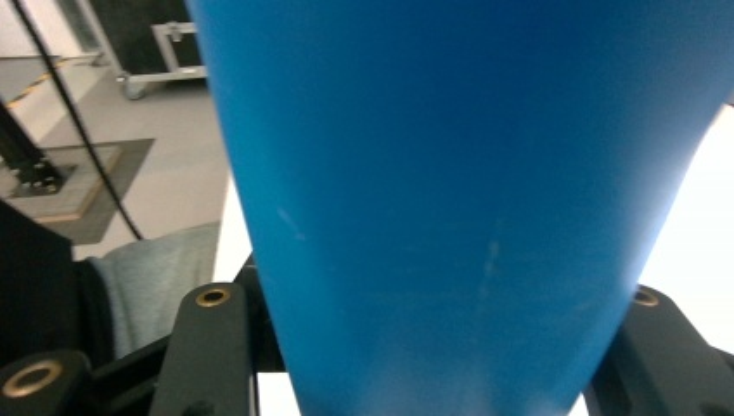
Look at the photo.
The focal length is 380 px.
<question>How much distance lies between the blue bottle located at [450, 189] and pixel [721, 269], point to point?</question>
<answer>approx. 0.329m</answer>
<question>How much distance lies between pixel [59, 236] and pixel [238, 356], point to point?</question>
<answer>approx. 0.411m</answer>
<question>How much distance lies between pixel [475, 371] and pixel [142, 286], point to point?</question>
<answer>approx. 0.398m</answer>
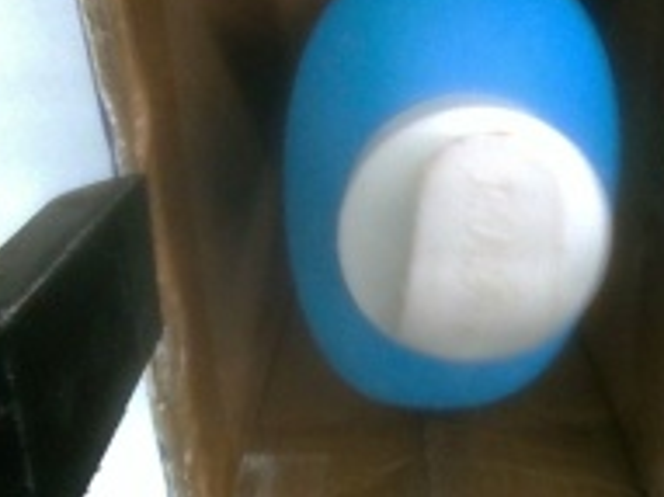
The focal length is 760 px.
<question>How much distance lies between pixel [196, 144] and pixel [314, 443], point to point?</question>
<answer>approx. 0.073m</answer>
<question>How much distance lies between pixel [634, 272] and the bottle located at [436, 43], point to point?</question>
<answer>approx. 0.079m</answer>
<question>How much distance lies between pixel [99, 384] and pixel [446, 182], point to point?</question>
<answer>approx. 0.045m</answer>
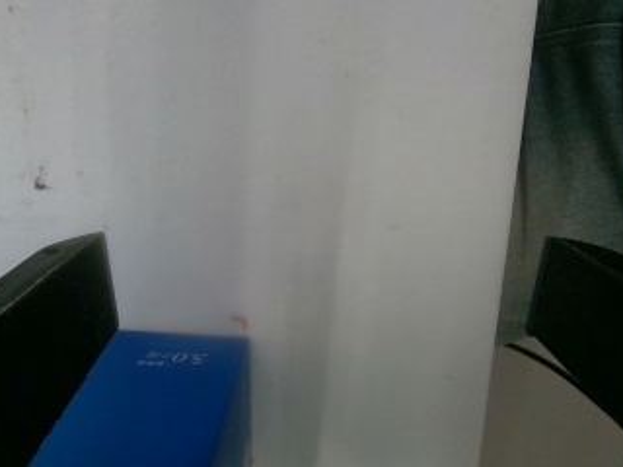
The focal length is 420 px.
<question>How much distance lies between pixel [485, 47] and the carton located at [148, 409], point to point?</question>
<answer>approx. 0.232m</answer>
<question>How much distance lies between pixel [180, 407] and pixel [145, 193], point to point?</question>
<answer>approx. 0.114m</answer>
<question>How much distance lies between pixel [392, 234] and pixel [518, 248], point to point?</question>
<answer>approx. 0.156m</answer>
